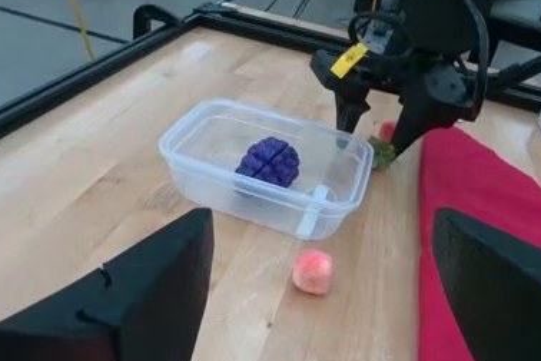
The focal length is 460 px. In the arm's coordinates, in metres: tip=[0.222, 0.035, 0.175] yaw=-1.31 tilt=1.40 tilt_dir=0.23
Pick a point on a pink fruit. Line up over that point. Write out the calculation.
Pink fruit: pixel (314, 261)
Where the gripper would land: below the picture
Gap right in the picture ≈ 0.037 m
Gap up in the picture ≈ 0.160 m
Picture right, in the arm's axes = (cos(yaw), sin(yaw)) = (cos(-1.31), sin(-1.31)) = (0.258, -0.966)
Picture up, in the arm's axes = (-sin(yaw), cos(yaw)) = (0.966, 0.258)
Move = gap right * picture right + gap up * picture up = 0.037 * (0.258, -0.966) + 0.160 * (0.966, 0.258) = (0.164, 0.006) m
New position = tip + move = (0.222, 0.035) + (0.164, 0.006) = (0.386, 0.041) m
Distance to move = sqrt(0.164^2 + 0.006^2) = 0.164 m
Lined up before moving (within 0.02 m)? 0.164 >= 0.02, so no
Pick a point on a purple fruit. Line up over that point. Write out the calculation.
Purple fruit: pixel (269, 164)
Where the gripper would land: below the picture
Gap right in the picture ≈ 0.000 m
Gap up in the picture ≈ 0.253 m
Picture right, in the arm's axes = (cos(yaw), sin(yaw)) = (cos(-1.31), sin(-1.31)) = (0.258, -0.966)
Picture up, in the arm's axes = (-sin(yaw), cos(yaw)) = (0.966, 0.258)
Move = gap right * picture right + gap up * picture up = 0.000 * (0.258, -0.966) + 0.253 * (0.966, 0.258) = (0.244, 0.065) m
New position = tip + move = (0.222, 0.035) + (0.244, 0.065) = (0.466, 0.100) m
Distance to move = sqrt(0.244^2 + 0.065^2) = 0.253 m
Lined up before moving (within 0.02 m)? 0.253 >= 0.02, so no
